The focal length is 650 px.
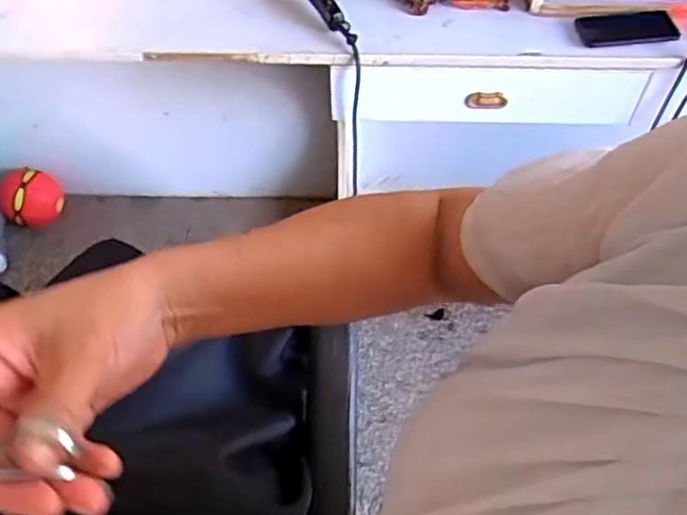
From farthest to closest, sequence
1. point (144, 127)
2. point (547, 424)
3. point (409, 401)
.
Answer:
point (144, 127)
point (409, 401)
point (547, 424)

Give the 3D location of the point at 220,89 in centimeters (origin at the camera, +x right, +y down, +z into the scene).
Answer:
(-29.1, -39.7, 152.8)

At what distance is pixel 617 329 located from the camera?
25.3cm

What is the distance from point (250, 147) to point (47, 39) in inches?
24.97

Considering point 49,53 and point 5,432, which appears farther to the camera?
point 49,53

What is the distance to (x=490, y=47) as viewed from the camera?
104.3cm

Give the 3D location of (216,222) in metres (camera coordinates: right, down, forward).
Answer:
(-0.373, -0.104, 1.894)

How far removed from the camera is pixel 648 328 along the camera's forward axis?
0.24 m

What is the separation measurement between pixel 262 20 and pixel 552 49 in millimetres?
489

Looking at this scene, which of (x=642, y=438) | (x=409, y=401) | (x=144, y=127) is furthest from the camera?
(x=144, y=127)

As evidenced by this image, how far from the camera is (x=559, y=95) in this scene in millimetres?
1103

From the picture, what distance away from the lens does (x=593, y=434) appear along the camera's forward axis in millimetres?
246

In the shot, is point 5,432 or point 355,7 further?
point 355,7

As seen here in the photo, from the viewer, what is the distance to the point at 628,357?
24.5cm

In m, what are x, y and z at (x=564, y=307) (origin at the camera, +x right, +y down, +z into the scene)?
(0.097, 0.022, 0.284)

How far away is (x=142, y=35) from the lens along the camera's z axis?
115.4 cm

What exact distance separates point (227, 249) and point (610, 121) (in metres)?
1.01

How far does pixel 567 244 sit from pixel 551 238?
1.3cm

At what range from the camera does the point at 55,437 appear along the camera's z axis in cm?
24.5

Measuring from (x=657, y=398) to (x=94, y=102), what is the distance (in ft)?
5.23

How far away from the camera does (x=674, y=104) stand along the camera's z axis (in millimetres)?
1117

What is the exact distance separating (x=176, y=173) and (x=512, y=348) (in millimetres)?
1578

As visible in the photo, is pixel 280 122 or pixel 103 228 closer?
pixel 280 122
